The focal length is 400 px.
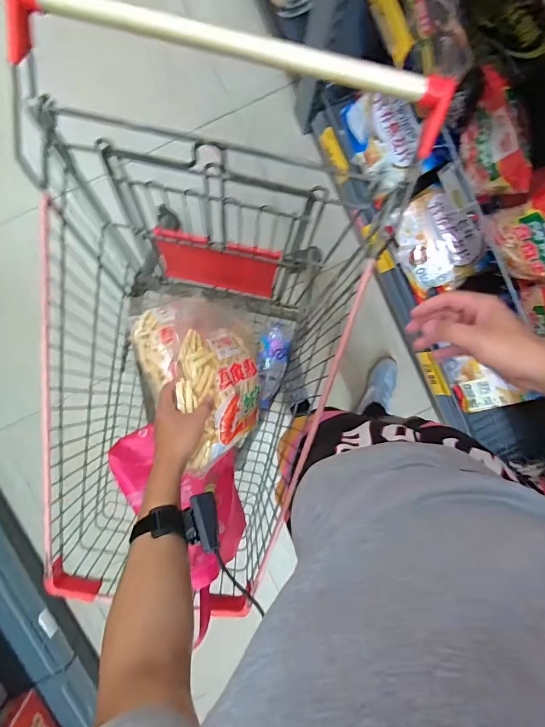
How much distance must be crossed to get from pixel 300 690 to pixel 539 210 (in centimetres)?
79.2

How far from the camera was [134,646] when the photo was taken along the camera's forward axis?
375mm

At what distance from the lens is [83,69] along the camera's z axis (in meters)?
1.123

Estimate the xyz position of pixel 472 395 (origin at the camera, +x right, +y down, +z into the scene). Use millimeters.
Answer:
(607, 96, 1224)

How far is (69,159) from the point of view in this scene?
586mm

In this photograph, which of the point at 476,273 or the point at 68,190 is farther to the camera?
the point at 476,273

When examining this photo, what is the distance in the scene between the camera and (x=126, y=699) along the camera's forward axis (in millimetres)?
343

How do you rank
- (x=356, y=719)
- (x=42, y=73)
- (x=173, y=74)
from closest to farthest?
1. (x=356, y=719)
2. (x=42, y=73)
3. (x=173, y=74)

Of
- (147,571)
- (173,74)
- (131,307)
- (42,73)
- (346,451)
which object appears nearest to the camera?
(147,571)

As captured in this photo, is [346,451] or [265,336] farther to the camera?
[265,336]

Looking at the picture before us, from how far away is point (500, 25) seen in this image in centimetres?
74.9

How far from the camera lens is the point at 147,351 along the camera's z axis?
0.876m

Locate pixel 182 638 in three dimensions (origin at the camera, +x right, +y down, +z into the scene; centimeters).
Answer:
(-9.1, 27.8, 40.8)

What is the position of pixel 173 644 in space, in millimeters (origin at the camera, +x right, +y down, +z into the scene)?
(-97, 276, 396)

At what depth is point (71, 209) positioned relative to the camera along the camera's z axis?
24.19 inches

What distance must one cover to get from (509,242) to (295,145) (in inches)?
37.40

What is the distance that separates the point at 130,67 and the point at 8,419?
4.033 feet

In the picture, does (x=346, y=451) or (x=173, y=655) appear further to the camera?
(x=346, y=451)

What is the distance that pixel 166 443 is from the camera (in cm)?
55.7

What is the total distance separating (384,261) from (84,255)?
0.866m

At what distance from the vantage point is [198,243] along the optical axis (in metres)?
0.705

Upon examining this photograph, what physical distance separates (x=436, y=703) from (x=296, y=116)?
1585 millimetres

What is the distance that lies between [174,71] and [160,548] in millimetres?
1372
